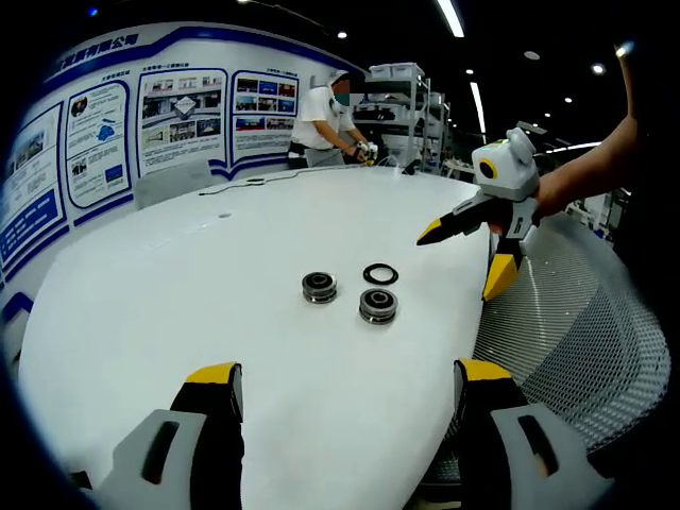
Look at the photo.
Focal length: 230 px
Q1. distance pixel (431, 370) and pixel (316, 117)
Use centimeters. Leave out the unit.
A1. 167

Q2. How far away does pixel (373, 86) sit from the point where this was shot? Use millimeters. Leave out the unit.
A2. 2094

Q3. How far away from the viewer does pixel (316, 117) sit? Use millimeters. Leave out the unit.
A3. 1375

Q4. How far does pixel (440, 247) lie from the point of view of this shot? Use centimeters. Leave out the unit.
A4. 41

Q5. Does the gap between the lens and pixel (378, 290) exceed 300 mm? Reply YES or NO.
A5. NO

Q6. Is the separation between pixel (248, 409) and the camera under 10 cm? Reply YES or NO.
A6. NO

